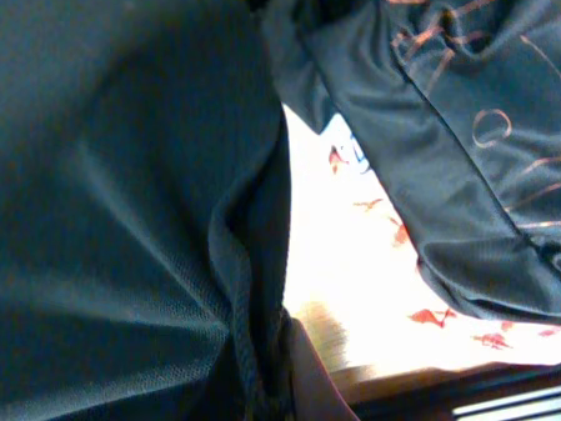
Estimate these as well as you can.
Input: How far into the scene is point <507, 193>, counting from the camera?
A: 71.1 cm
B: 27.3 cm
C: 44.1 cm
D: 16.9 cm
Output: D
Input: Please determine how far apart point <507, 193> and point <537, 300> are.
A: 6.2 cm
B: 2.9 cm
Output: A
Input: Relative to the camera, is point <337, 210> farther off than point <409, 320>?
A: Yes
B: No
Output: B
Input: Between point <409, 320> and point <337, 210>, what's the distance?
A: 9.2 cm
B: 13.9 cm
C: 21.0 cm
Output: A
